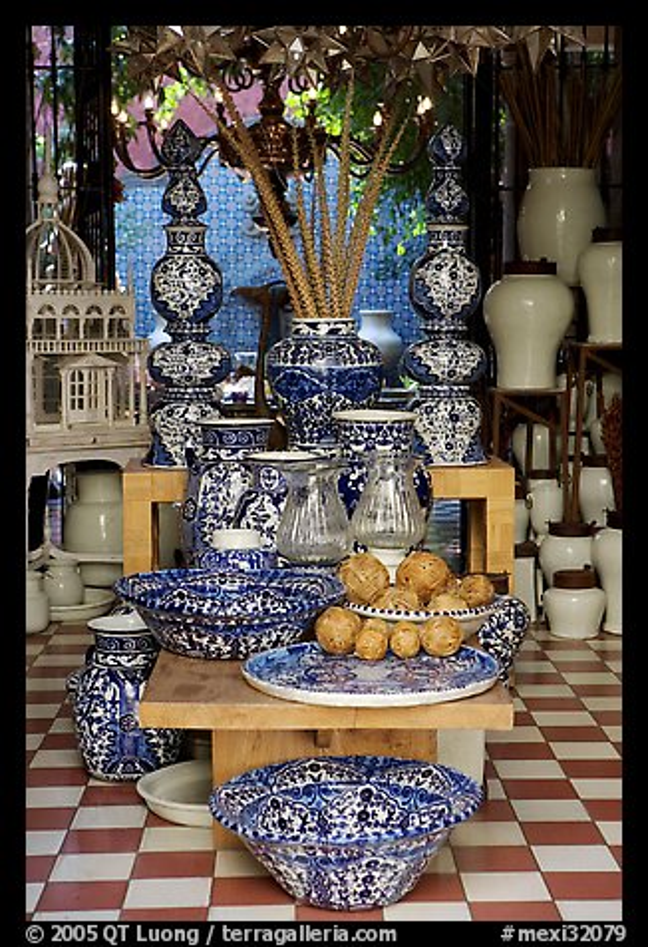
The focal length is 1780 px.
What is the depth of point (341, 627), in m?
4.160
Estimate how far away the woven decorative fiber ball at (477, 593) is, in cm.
457.8
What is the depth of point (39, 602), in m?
7.287
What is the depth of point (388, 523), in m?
4.582
